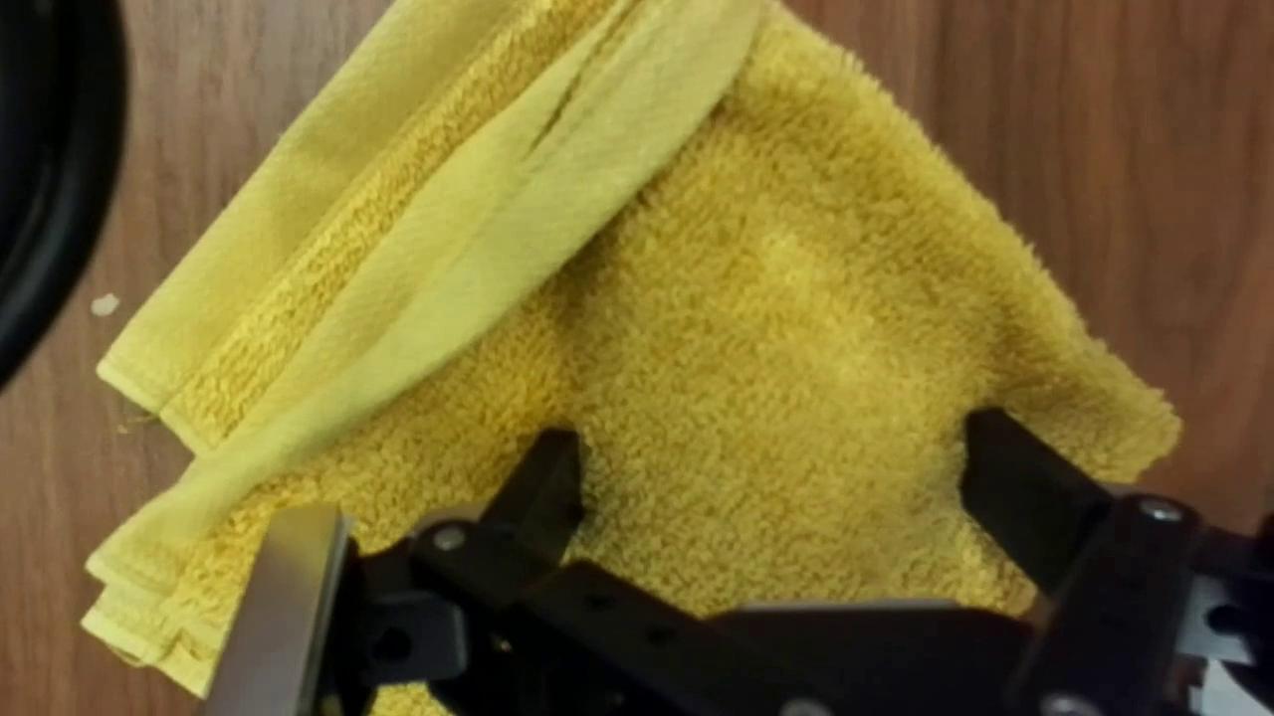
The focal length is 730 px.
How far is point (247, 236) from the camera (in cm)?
14.4
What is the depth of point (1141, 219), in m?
0.16
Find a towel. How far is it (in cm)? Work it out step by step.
Position in the image: (775, 299)
Opposite edges: (98, 366), (1049, 273)
Apparent span = √((1049 − 98)² + (366 − 273)²) = 956 px
Real span ≈ 19.3 cm
Distance = focal length × real span / apparent span = 730 × 19.3 / 956 = 14.7 cm
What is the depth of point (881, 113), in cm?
14.3
